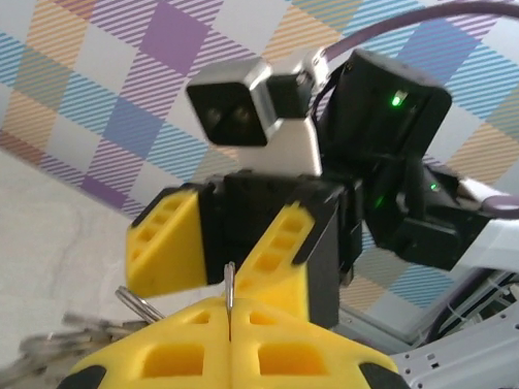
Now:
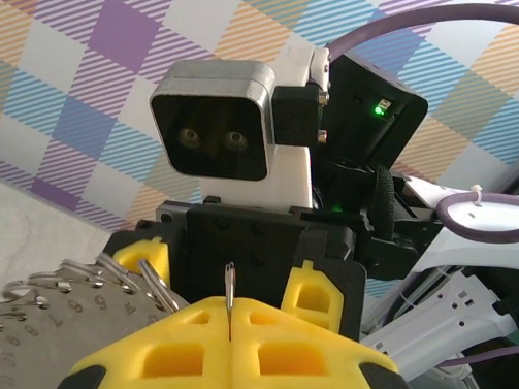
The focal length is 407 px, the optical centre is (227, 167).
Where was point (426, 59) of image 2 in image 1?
[482, 62]
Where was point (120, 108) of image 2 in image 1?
[168, 110]
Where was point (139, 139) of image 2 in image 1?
[186, 140]
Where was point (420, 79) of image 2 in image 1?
[475, 83]
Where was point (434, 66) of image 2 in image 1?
[491, 69]
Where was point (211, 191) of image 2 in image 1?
moved
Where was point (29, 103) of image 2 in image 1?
[82, 104]
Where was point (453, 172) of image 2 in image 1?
[509, 180]
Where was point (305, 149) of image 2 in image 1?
moved
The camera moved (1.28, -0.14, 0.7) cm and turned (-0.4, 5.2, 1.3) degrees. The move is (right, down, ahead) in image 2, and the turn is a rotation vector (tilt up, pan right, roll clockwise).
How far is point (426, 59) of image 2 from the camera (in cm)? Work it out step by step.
In image 1: (482, 62)
Lens distortion: small
Without the rotation = (482, 62) rotated by (0.4, -5.2, -1.3) degrees = (431, 59)
Parallax in x = 431 - 426 = 5 px, too small to triangulate
Depth: about 61.6 cm
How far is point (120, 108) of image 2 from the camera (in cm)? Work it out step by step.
In image 1: (168, 110)
Lens distortion: small
Without the rotation = (168, 110) rotated by (0.4, -5.2, -1.3) degrees = (128, 108)
Parallax in x = 128 - 120 = 8 px, too small to triangulate
Depth: about 66.8 cm
